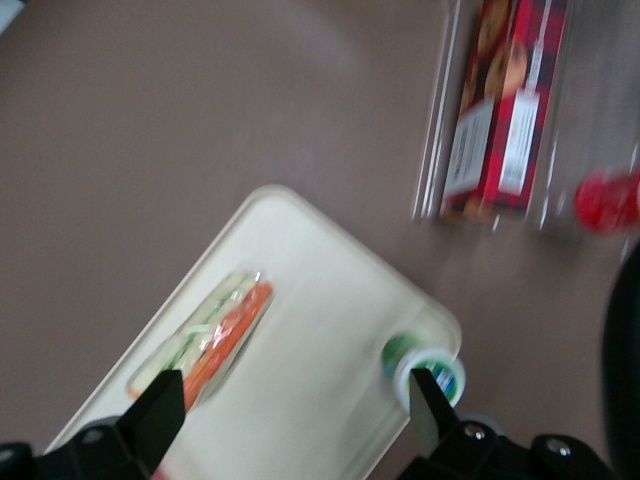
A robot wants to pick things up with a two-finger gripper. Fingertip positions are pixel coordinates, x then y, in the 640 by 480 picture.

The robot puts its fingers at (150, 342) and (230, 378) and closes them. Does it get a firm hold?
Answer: Yes

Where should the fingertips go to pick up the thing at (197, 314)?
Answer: [[171, 319], [235, 379]]

